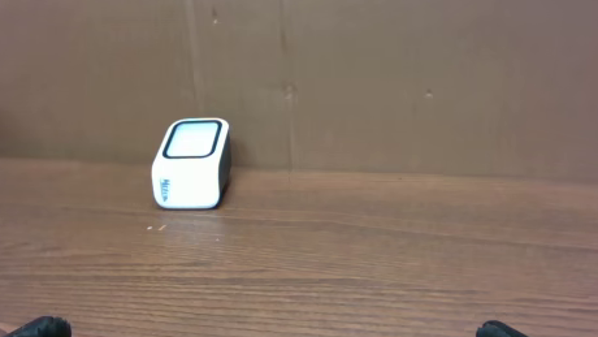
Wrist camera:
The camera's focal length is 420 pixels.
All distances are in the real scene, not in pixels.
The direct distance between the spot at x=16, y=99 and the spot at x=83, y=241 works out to 43 centimeters.
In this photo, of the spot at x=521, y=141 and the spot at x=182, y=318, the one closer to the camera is the spot at x=182, y=318.
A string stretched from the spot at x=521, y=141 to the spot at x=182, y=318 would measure 49 centimeters.
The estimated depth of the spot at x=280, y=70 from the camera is 61 centimeters.
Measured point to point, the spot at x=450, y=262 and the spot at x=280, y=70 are 35 centimeters apart.
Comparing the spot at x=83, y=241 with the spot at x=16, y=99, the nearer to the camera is the spot at x=83, y=241.
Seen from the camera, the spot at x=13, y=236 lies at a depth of 50 centimeters.
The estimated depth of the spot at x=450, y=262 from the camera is 43 centimeters.
